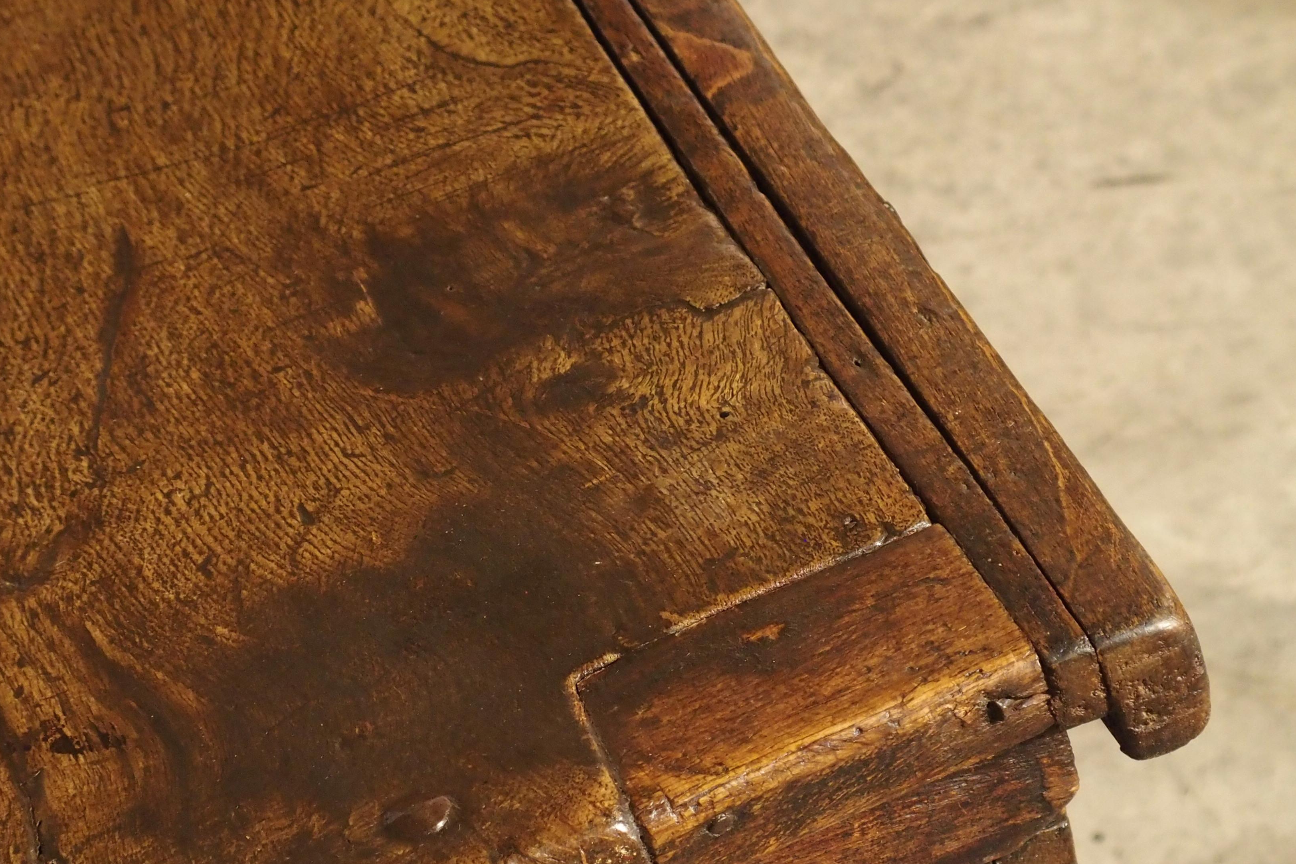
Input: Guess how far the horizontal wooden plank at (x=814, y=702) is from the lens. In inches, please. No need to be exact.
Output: about 20 in
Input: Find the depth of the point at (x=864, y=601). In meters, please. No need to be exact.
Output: about 0.51 m
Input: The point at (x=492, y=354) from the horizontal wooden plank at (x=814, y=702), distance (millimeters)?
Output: about 122 mm
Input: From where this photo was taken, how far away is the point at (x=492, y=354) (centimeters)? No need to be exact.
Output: about 57 cm
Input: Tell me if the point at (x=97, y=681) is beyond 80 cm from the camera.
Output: no
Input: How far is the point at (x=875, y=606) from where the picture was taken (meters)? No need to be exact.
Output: about 0.51 m
